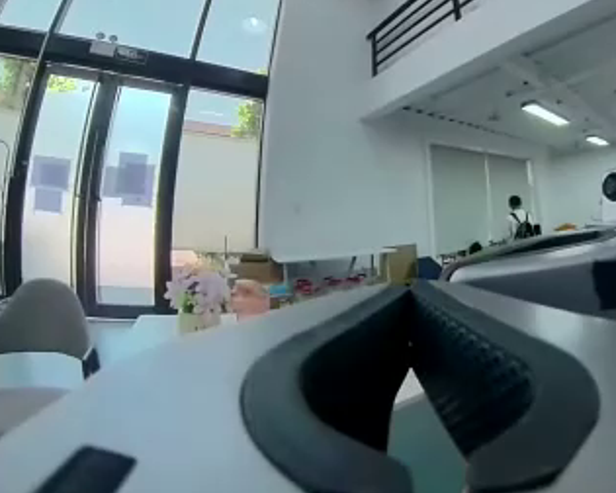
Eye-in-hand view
- Estimate, in the real 3D scene, the distance from point (386,270) to point (484,177).
- around 2.86 m
- Checking: how far is point (188,120) from my camera right now?
- around 3.05 m
- Does point (354,274) appear closer to the camera than point (392,180) in this picture?
- yes
